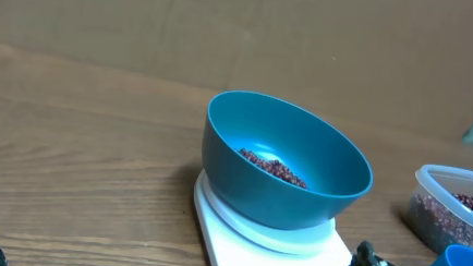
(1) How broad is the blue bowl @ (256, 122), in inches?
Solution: 5.3
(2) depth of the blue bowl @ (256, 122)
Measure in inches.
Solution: 16.4
